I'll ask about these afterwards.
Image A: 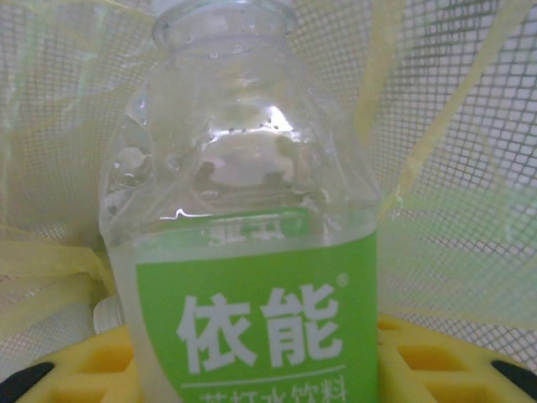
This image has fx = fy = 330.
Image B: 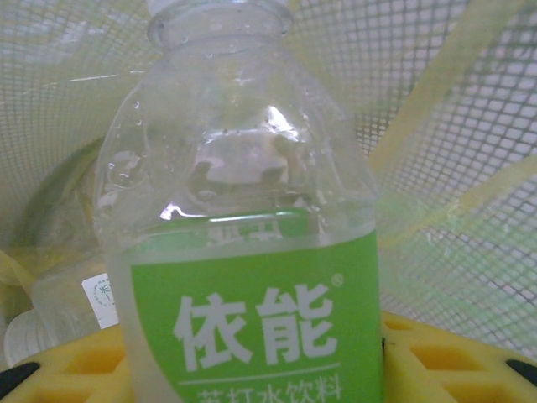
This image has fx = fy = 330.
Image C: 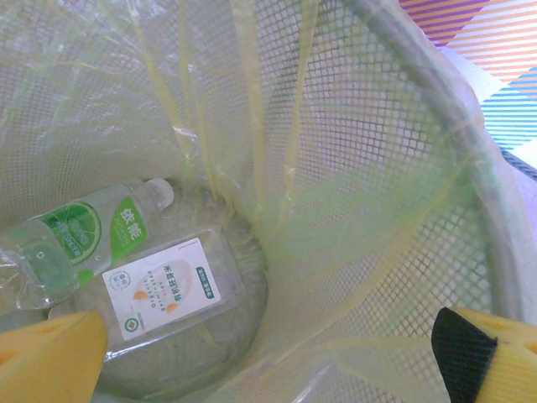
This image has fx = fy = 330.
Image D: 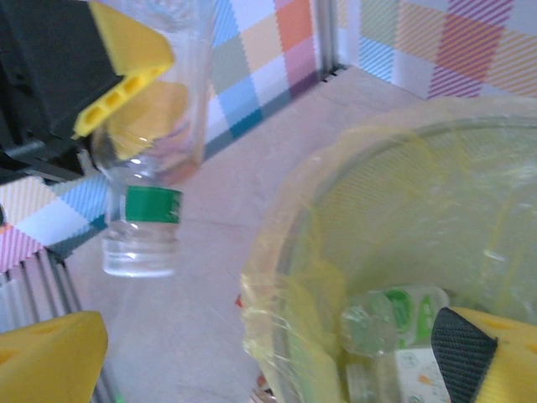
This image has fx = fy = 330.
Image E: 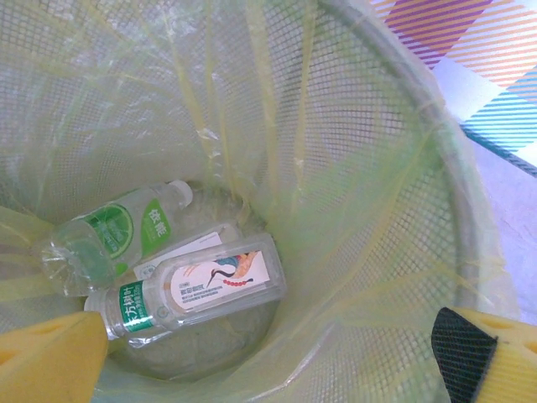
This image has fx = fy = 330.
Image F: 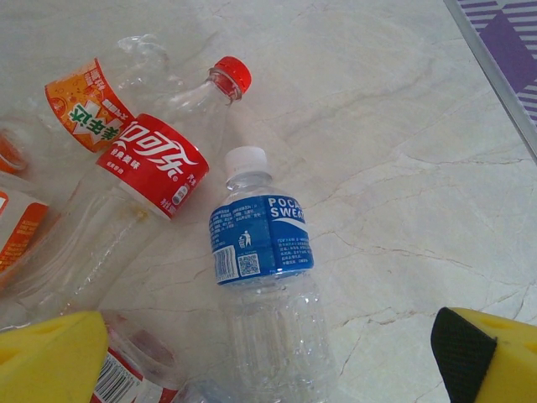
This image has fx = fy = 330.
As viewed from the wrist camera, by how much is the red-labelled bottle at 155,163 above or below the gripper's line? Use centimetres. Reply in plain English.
Shift 0.4 cm up to line up.
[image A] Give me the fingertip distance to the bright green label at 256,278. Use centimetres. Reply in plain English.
approx 5.0 cm
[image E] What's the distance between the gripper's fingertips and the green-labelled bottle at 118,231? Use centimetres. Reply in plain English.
Estimated at 21.7 cm.
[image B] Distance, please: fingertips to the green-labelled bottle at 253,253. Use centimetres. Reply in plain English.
I estimate 4.7 cm.
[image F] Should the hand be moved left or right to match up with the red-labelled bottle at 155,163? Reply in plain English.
I'm going with left.
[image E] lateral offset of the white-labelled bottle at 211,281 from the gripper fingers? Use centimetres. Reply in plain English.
It comes to 4.5 cm to the left.
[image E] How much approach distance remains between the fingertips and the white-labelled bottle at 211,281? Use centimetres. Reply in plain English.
Looks like 13.9 cm.
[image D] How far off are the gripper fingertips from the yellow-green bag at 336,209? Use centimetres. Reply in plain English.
My estimate: 15.5 cm.
